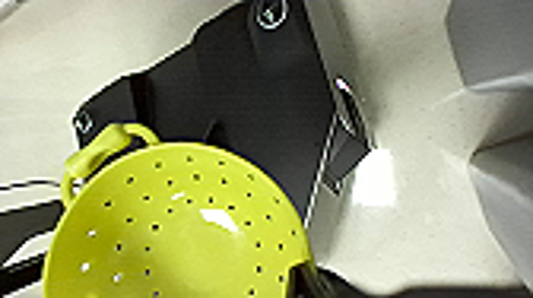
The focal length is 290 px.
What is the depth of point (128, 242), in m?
0.15
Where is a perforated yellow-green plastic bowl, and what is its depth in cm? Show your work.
Location: (179, 226)
Edges: (65, 218), (296, 218)
Span in pixels = 296 - 65 = 231 px
Actual span ≈ 11.6 cm
Distance = focal length · actual span / span in pixels = 290 · 11.6 / 231 = 14.6 cm
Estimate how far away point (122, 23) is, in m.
0.99
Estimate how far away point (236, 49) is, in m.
0.50
